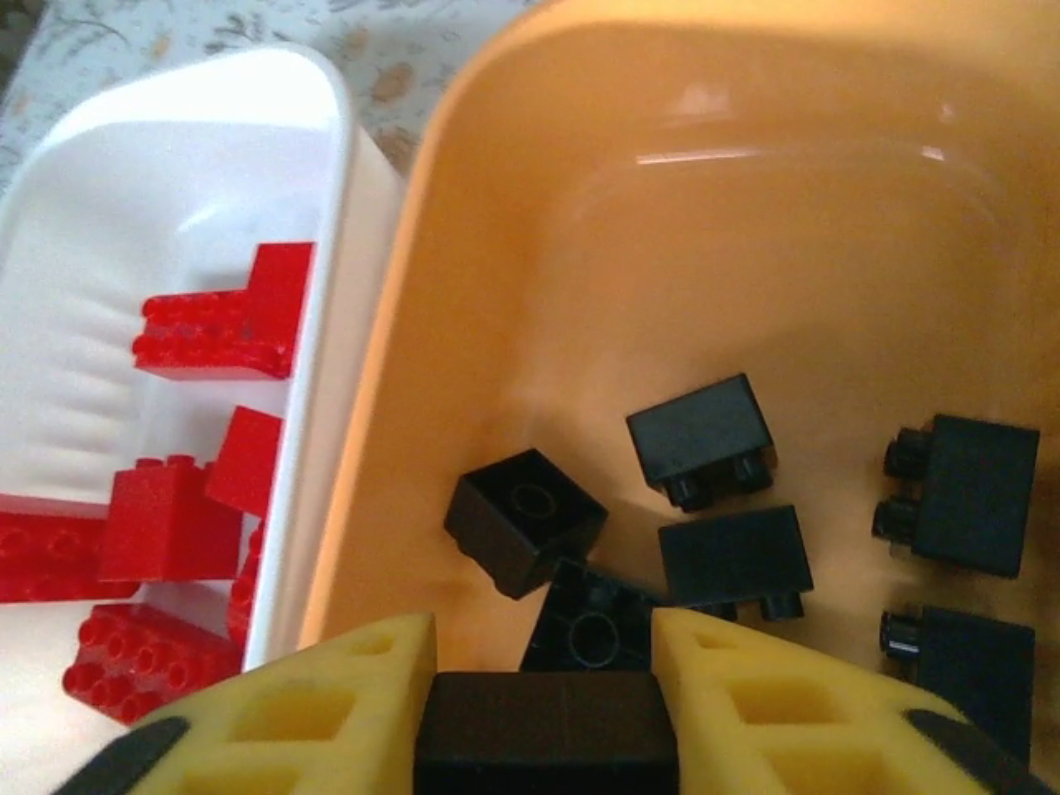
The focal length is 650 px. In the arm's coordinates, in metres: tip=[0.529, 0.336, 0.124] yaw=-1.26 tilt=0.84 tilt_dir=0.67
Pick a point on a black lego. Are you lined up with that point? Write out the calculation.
Black lego: pixel (547, 737)
Going straight down, the gripper lands at: (543, 643)
Error right in the image ~ 0.006 m
Error up in the image ~ -0.010 m
Image right, in the arm's axes = (cos(yaw), sin(yaw)) = (cos(-1.26), sin(-1.26)) = (0.306, -0.952)
Image up, in the arm's axes = (-sin(yaw), cos(yaw)) = (0.952, 0.306)
Move = error right * image right + error up * image up = 0.006 * (0.306, -0.952) + (-0.010) * (0.952, 0.306) = (-0.008, -0.009) m
Goal = tip + move = (0.529, 0.336) + (-0.008, -0.009) = (0.521, 0.327) m
Distance to move = sqrt((-0.008)**2 + (-0.009)**2) = 0.012 m
Lined up (within 0.02 m)? 0.012 < 0.02, so yes
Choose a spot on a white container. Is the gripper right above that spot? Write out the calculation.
White container: pixel (197, 149)
Going straight down, the gripper lands at: (543, 643)
Error right in the image ~ -0.164 m
Error up in the image ~ 0.182 m
Image right, in the arm's axes = (cos(yaw), sin(yaw)) = (cos(-1.26), sin(-1.26)) = (0.306, -0.952)
Image up, in the arm's axes = (-sin(yaw), cos(yaw)) = (0.952, 0.306)
Move = error right * image right + error up * image up = -0.164 * (0.306, -0.952) + 0.182 * (0.952, 0.306) = (0.123, 0.212) m
Goal = tip + move = (0.529, 0.336) + (0.123, 0.212) = (0.652, 0.548) m
Distance to move = sqrt(0.123**2 + 0.212**2) = 0.245 m
Lined up (within 0.02 m)? 0.245 >= 0.02, so no
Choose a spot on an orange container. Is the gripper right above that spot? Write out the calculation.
Orange container: pixel (746, 166)
Going straight down, the gripper lands at: (543, 643)
Error right in the image ~ 0.037 m
Error up in the image ~ 0.135 m
Image right, in the arm's axes = (cos(yaw), sin(yaw)) = (cos(-1.26), sin(-1.26)) = (0.306, -0.952)
Image up, in the arm's axes = (-sin(yaw), cos(yaw)) = (0.952, 0.306)
Move = error right * image right + error up * image up = 0.037 * (0.306, -0.952) + 0.135 * (0.952, 0.306) = (0.140, 0.006) m
Goal = tip + move = (0.529, 0.336) + (0.140, 0.006) = (0.669, 0.342) m
Distance to move = sqrt(0.140**2 + 0.006**2) = 0.140 m
Lined up (within 0.02 m)? 0.140 >= 0.02, so no
